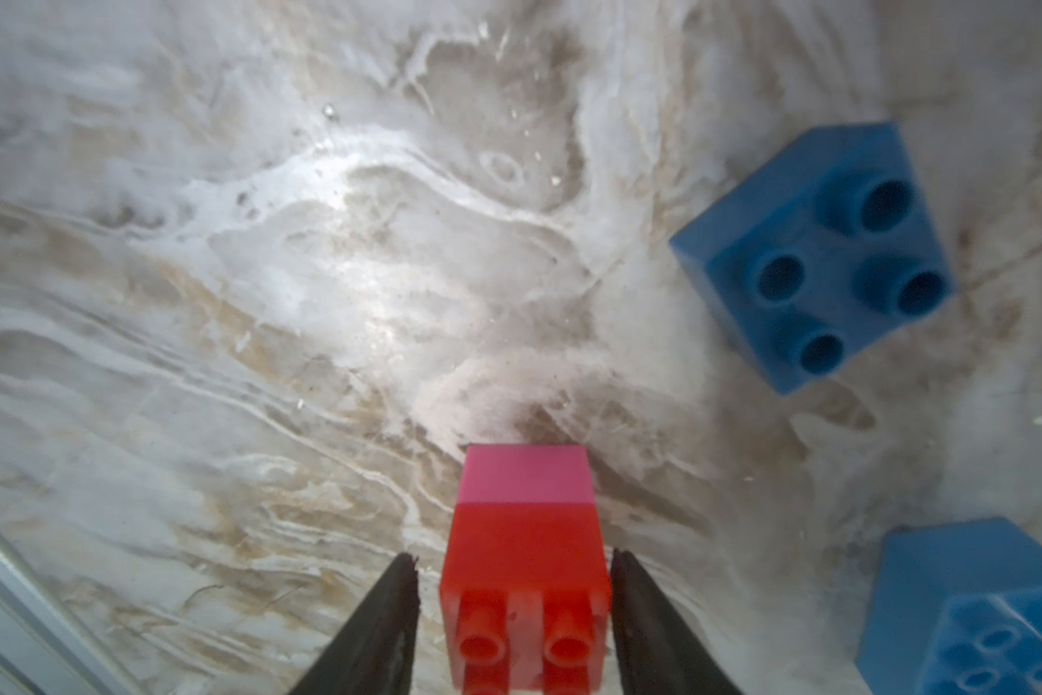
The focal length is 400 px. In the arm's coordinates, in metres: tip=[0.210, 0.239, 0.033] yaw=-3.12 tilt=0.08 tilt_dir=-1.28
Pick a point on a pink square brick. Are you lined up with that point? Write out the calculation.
Pink square brick: pixel (526, 474)
Going straight down, the gripper lands at: (519, 573)
Error right in the picture ≈ 0.001 m
Error up in the picture ≈ 0.019 m
Picture right, in the arm's axes = (cos(yaw), sin(yaw)) = (cos(-3.12), sin(-3.12)) = (-1.000, -0.022)
Picture up, in the arm's axes = (-sin(yaw), cos(yaw)) = (0.022, -1.000)
Move = error right × picture right + error up × picture up = 0.001 × (-1.000, -0.022) + 0.019 × (0.022, -1.000) = (-0.001, -0.019) m
Goal = tip + move = (0.210, 0.239) + (-0.001, -0.019) = (0.209, 0.220) m
Length of the move = √((-0.001)² + (-0.019)²) = 0.019 m
Lined up (within 0.02 m)? 0.019 < 0.02, so yes
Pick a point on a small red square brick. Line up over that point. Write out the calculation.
Small red square brick: pixel (526, 584)
Going straight down, the gripper lands at: (519, 573)
Error right in the picture ≈ 0.001 m
Error up in the picture ≈ 0.016 m, ignoring height (the point only appears below the landing spot because of the viewpoint)
Picture right, in the arm's axes = (cos(yaw), sin(yaw)) = (cos(-3.12), sin(-3.12)) = (-1.000, -0.022)
Picture up, in the arm's axes = (-sin(yaw), cos(yaw)) = (0.022, -1.000)
Move = error right × picture right + error up × picture up = 0.001 × (-1.000, -0.022) + 0.016 × (0.022, -1.000) = (-0.001, -0.016) m
Goal = tip + move = (0.210, 0.239) + (-0.001, -0.016) = (0.209, 0.223) m
Length of the move = √((-0.001)² + (-0.016)²) = 0.016 m
Lined up before the move (within 0.02 m)? 0.016 < 0.02, so yes
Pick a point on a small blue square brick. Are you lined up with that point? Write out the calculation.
Small blue square brick: pixel (816, 260)
Going straight down, the gripper lands at: (519, 573)
Error right in the picture ≈ 0.049 m
Error up in the picture ≈ 0.071 m
Picture right, in the arm's axes = (cos(yaw), sin(yaw)) = (cos(-3.12), sin(-3.12)) = (-1.000, -0.022)
Picture up, in the arm's axes = (-sin(yaw), cos(yaw)) = (0.022, -1.000)
Move = error right × picture right + error up × picture up = 0.049 × (-1.000, -0.022) + 0.071 × (0.022, -1.000) = (-0.047, -0.072) m
Goal = tip + move = (0.210, 0.239) + (-0.047, -0.072) = (0.163, 0.167) m
Length of the move = √((-0.047)² + (-0.072)²) = 0.086 m
Lined up (within 0.02 m)? 0.086 ≥ 0.02, so no
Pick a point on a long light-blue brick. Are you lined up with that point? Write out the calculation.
Long light-blue brick: pixel (986, 613)
Going straight down, the gripper lands at: (519, 573)
Error right in the picture ≈ 0.116 m
Error up in the picture ≈ -0.010 m
Picture right, in the arm's axes = (cos(yaw), sin(yaw)) = (cos(-3.12), sin(-3.12)) = (-1.000, -0.022)
Picture up, in the arm's axes = (-sin(yaw), cos(yaw)) = (0.022, -1.000)
Move = error right × picture right + error up × picture up = 0.116 × (-1.000, -0.022) + (-0.010) × (0.022, -1.000) = (-0.116, 0.007) m
Goal = tip + move = (0.210, 0.239) + (-0.116, 0.007) = (0.094, 0.246) m
Length of the move = √((-0.116)² + 0.007²) = 0.116 m
Lined up (within 0.02 m)? 0.116 ≥ 0.02, so no
